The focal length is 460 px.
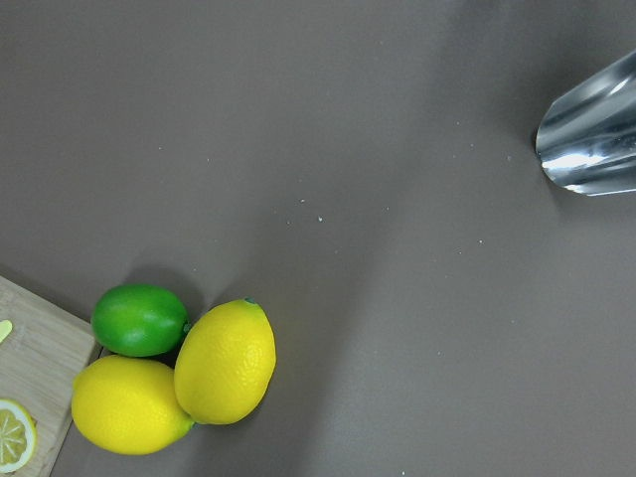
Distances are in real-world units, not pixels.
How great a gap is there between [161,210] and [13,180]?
0.136 metres

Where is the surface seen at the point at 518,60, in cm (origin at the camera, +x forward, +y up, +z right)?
(32.9, 12.7, 14.3)

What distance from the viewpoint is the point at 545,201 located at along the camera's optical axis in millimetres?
327

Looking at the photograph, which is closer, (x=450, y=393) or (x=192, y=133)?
(x=450, y=393)

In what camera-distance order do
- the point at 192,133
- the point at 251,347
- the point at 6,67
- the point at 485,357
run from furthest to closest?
1. the point at 6,67
2. the point at 192,133
3. the point at 485,357
4. the point at 251,347

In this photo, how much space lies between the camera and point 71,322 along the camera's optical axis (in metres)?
0.364

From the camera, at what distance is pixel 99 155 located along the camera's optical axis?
37.5 cm

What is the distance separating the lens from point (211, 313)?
324 mm

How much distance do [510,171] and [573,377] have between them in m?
0.153

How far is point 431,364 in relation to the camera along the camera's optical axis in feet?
1.110

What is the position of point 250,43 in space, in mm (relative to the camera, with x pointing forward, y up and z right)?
(357, 151, -53)

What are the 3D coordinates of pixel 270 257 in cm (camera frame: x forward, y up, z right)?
(35.5, -1.6, -3.8)

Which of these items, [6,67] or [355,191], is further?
[6,67]

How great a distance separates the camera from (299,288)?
1.155 feet

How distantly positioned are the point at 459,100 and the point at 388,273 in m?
0.137

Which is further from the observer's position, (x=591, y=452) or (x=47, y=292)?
(x=47, y=292)

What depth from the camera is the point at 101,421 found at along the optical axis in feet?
1.019

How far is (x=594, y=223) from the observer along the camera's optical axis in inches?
12.69

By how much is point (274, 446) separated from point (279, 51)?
30.5 centimetres

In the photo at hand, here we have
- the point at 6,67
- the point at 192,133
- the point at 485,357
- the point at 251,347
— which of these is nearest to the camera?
the point at 251,347

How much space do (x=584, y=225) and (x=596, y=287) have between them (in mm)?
45

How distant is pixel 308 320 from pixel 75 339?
184 mm

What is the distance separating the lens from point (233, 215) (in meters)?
0.359
